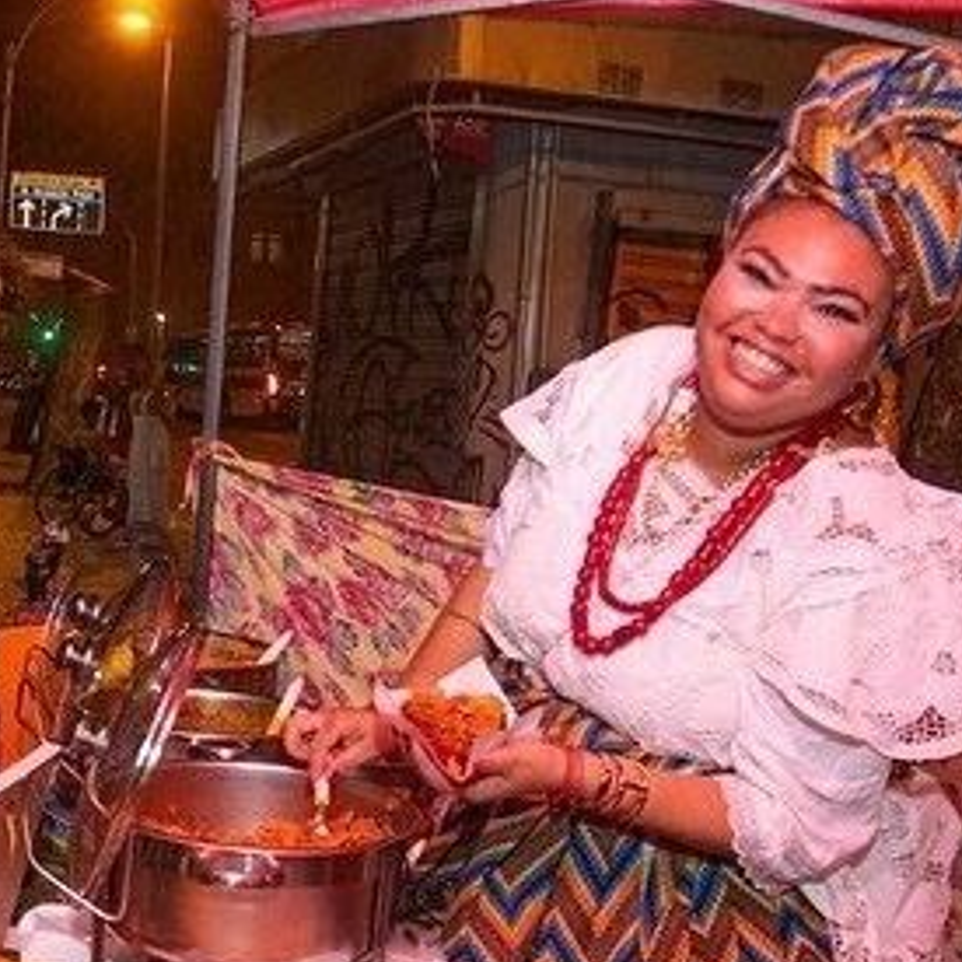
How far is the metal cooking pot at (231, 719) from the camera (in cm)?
278.5
